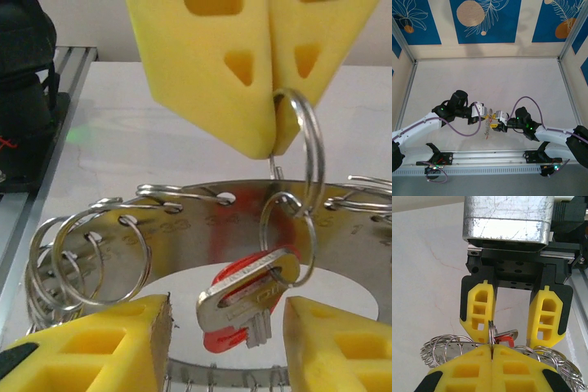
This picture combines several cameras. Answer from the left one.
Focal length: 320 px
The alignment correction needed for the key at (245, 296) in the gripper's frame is 0.005 meters right and 0.011 meters up.
